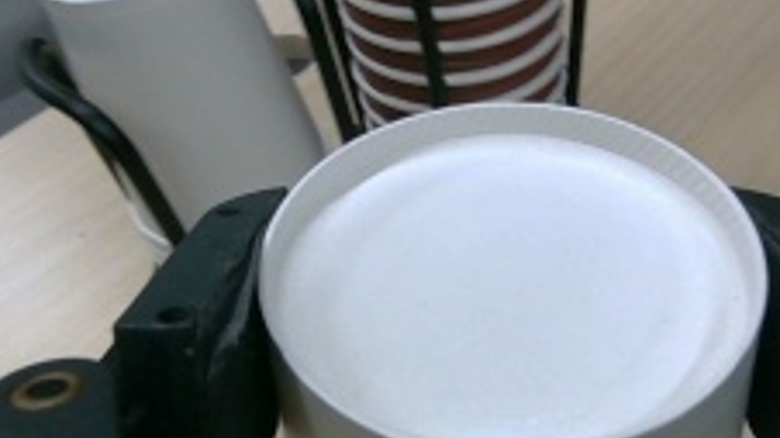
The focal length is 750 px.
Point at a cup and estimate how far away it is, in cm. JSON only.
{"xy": [512, 291], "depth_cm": 8.3}
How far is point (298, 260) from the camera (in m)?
0.089
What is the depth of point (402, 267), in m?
0.087
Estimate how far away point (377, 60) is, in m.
0.280
